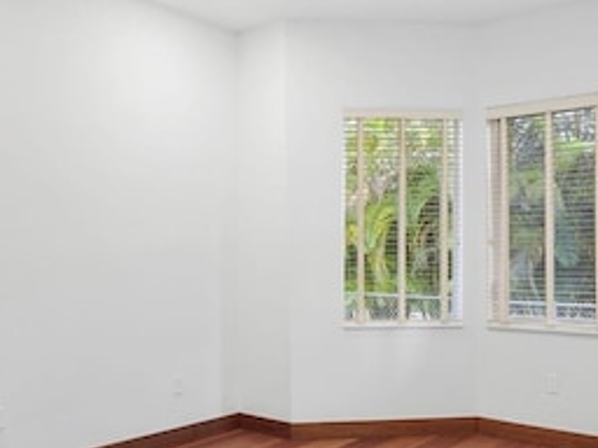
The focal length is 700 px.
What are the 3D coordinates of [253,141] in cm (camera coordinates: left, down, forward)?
(33, -59, 502)

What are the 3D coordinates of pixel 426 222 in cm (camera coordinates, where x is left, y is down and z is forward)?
(-90, -1, 494)

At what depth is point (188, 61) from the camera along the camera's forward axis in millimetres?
4807

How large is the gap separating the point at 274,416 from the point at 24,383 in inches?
68.9

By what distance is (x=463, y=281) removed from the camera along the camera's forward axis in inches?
192

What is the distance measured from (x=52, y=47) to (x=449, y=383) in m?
3.35

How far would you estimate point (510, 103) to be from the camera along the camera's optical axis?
4.79 meters

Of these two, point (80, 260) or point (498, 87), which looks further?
point (498, 87)

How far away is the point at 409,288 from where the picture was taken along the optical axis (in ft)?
16.1

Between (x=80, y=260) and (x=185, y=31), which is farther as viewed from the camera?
(x=185, y=31)

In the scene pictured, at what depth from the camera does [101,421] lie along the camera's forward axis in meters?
4.12

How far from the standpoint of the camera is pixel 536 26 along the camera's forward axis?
4695 millimetres

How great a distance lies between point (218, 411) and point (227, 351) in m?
0.43

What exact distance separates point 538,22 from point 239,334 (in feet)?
9.70

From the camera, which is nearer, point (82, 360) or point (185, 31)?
point (82, 360)

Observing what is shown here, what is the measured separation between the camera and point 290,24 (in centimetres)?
489

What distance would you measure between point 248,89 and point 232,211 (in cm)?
89

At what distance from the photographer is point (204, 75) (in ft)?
16.2

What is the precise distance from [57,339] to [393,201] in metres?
2.41

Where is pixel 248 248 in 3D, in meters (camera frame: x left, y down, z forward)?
(0.36, 0.18, 5.00)

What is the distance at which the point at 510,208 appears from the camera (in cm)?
482
